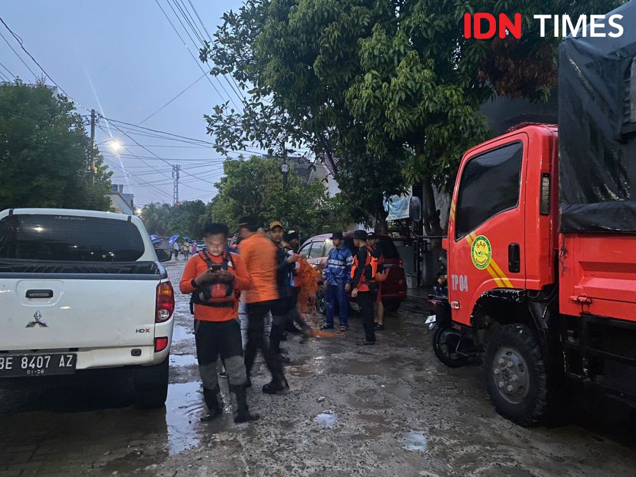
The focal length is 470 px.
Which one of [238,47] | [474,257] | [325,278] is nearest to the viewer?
[474,257]

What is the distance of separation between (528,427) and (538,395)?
0.38m

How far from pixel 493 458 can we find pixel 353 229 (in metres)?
19.0

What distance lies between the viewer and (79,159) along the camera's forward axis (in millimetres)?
13711

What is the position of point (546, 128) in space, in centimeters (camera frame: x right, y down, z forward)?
(189, -91, 393)

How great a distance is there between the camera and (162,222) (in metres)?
71.7

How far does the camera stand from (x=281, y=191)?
63.5ft

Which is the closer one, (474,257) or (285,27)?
(474,257)

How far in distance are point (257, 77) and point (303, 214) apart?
7489 mm

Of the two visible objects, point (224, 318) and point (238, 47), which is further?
point (238, 47)

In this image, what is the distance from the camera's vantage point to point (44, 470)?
10.4ft

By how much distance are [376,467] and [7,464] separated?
8.31 feet

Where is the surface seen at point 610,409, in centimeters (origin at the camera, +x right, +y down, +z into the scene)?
(271, 158, 438)

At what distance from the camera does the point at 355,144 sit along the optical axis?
33.7 feet

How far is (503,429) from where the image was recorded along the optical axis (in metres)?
3.95

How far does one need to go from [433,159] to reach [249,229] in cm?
480

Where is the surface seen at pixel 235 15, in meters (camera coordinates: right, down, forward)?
(-2.15, -5.81, 12.33)

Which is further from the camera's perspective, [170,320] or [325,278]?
[325,278]

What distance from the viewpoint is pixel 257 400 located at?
4633 mm

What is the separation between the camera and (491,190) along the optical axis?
14.5ft

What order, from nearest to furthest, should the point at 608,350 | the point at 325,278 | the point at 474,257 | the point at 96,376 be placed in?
the point at 608,350 → the point at 96,376 → the point at 474,257 → the point at 325,278

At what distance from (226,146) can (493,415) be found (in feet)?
37.2

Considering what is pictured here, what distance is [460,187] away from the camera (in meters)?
4.94
